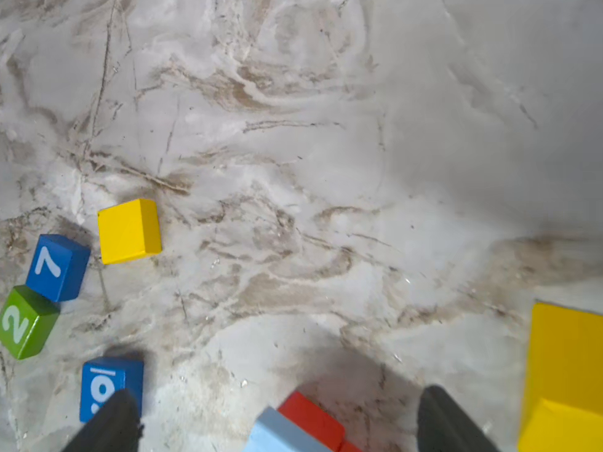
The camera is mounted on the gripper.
Input: Which way would a fan aimed from the green cube seen at <26, 318> at the yellow cube seen at <580, 420> push the air, right or left as seen by the camera?
Output: Right.
Input: Leaving out the nearer of the yellow cube seen at <580, 420> and the green cube seen at <26, 318> to the camera, is the green cube seen at <26, 318> the one left?
Output: Yes.
Input: If a detector's box slid from the yellow cube seen at <580, 420> onto the green cube seen at <26, 318> by mistake, did it slide right or left?
Output: Left.
Input: Does the yellow cube seen at <580, 420> fail to be nearer the camera than the blue numbered cube seen at <59, 257>?
Output: No.
Input: Scrolling through this picture from its lower end, which of the blue numbered cube seen at <59, 257> or the yellow cube seen at <580, 420> do you come across first?
Output: The yellow cube.
